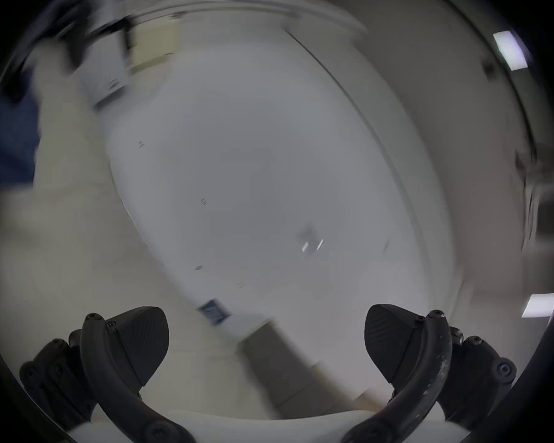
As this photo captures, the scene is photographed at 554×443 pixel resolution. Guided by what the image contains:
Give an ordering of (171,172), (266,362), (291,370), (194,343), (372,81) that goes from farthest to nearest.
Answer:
(372,81), (171,172), (266,362), (291,370), (194,343)

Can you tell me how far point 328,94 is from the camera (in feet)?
5.366

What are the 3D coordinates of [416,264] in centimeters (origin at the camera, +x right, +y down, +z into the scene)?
(210.3, 64.6, 205.3)

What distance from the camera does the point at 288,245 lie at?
1295 millimetres

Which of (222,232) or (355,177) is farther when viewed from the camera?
(355,177)

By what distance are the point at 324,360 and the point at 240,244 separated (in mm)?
1429

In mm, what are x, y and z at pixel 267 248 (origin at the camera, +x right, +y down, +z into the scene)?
(-64, 191, 1231)

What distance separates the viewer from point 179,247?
3.270 ft

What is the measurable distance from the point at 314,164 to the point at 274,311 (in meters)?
1.235

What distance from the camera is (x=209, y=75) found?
113.6 cm

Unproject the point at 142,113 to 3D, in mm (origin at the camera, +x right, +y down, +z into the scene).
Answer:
(-1037, -848, 912)

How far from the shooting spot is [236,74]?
4.036 ft

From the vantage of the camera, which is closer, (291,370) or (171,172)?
(291,370)

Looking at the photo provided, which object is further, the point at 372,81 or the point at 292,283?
the point at 372,81

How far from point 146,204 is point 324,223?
1.344m

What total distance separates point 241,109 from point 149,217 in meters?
1.082

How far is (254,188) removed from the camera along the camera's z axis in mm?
1224

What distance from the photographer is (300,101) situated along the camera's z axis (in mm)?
1460

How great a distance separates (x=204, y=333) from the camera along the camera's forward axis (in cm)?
70.5

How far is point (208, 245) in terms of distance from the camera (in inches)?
42.24

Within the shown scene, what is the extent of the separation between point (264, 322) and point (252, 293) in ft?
0.775

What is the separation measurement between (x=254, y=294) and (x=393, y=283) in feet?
5.726

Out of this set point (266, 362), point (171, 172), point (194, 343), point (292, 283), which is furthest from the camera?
point (292, 283)
